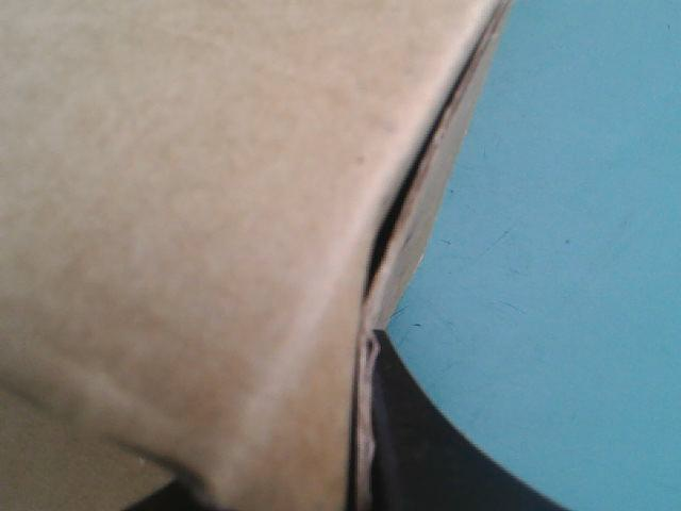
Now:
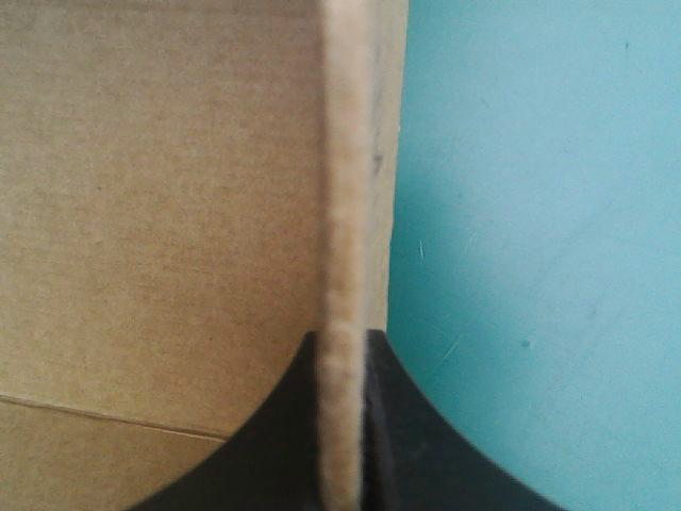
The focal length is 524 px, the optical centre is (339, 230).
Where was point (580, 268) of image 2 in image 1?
[618, 185]
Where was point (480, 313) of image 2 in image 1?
[529, 211]
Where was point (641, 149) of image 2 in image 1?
[674, 99]
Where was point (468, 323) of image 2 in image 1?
[518, 218]
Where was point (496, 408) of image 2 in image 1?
[534, 292]
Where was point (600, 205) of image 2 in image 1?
[639, 137]
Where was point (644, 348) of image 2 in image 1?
[663, 256]
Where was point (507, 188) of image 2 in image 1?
[564, 112]
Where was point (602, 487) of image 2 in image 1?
[619, 367]
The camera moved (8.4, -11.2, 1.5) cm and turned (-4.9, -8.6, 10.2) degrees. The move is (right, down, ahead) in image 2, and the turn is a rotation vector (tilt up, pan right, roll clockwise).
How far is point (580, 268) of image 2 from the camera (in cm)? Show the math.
Same point in image 1: (618, 185)
Lens distortion: small
Without the rotation = (618, 185) rotated by (4.9, 8.6, -10.2) degrees = (715, 71)
Parallax in y = 71 − 268 = -197 px
Pixels from centre = 71 − 230 = -159 px
Depth = (focal length × move down − pixels from centre × move ahead) ÷ parallax = (524 × (-11.2) − (-159) × 1.5) ÷ (-197) = (-5868.8 − (-238.5)) ÷ (-197) = -5630.3 ÷ (-197) = 28.6 cm
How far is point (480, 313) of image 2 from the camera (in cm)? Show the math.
Same point in image 1: (529, 211)
Lens distortion: small
Without the rotation = (529, 211) rotated by (4.9, 8.6, -10.2) degrees = (615, 120)
Parallax in y = 120 − 313 = -193 px
Pixels from centre = 120 − 230 = -110 px
Depth = (focal length × move down − pixels from centre × move ahead) ÷ parallax = (524 × (-11.2) − (-110) × 1.5) ÷ (-193) = (-5868.8 − (-165)) ÷ (-193) = -5703.8 ÷ (-193) = 29.6 cm
